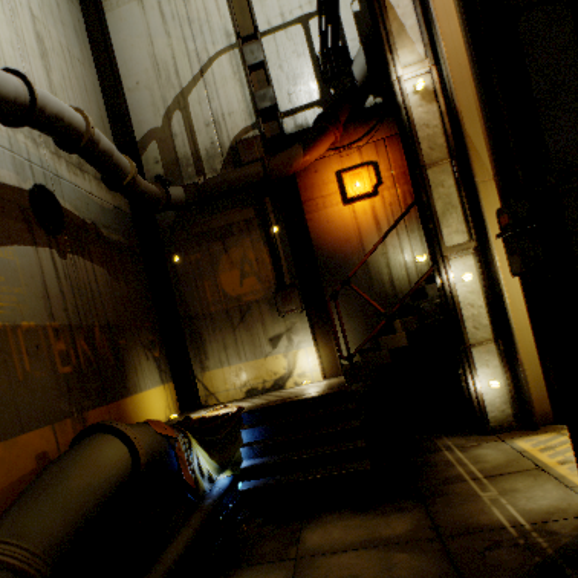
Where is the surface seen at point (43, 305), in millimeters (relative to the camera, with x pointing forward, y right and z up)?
(6807, -3604, -243)

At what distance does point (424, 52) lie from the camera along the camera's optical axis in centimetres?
876

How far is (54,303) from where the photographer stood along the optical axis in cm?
710

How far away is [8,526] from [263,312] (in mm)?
7954

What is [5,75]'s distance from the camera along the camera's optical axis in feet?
17.6

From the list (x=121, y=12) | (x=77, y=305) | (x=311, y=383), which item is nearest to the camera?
(x=77, y=305)

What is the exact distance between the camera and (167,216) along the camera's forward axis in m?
11.7

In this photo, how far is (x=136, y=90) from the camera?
12.0 m

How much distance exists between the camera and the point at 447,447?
7.98 meters

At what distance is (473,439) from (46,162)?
8.43 meters

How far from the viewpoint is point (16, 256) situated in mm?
6501

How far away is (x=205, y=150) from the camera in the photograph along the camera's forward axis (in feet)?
38.4

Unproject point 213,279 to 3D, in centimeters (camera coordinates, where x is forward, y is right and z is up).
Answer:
(1145, -182, 19)

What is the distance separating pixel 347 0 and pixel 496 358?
829cm

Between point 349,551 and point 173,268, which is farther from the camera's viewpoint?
point 173,268

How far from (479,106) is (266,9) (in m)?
5.83

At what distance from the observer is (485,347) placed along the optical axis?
8308 millimetres

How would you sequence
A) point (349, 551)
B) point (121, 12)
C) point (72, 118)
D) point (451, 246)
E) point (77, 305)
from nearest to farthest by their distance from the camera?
point (349, 551) → point (72, 118) → point (77, 305) → point (451, 246) → point (121, 12)

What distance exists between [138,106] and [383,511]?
1044 centimetres

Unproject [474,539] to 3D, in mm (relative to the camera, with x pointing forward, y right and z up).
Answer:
(4746, 1790, -2452)

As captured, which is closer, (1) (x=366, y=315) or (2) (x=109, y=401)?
(2) (x=109, y=401)

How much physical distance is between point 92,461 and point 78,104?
812 centimetres

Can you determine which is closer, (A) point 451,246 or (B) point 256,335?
(A) point 451,246
